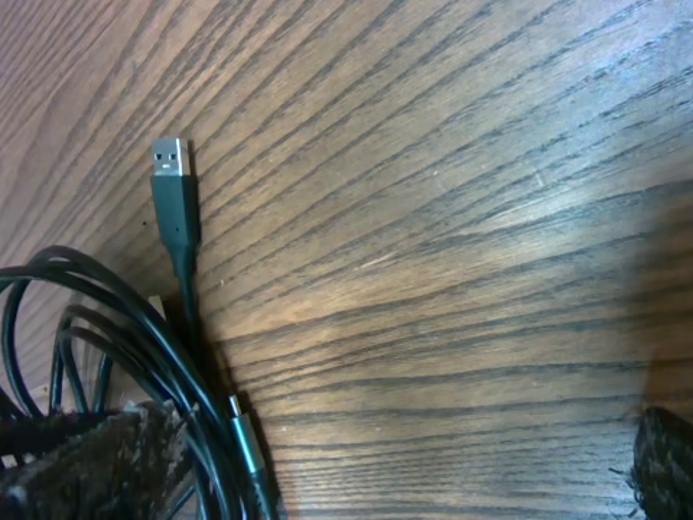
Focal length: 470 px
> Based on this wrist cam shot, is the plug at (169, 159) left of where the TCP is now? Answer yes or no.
Yes
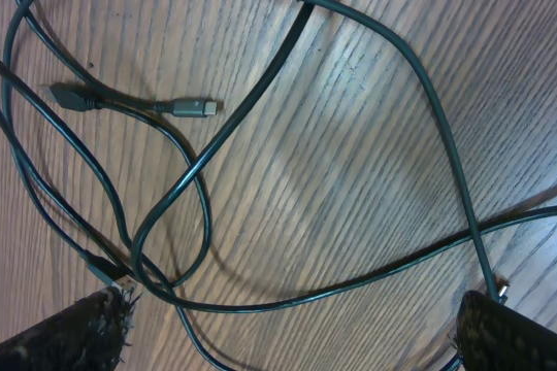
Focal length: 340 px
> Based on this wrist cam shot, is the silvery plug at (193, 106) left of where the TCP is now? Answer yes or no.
Yes
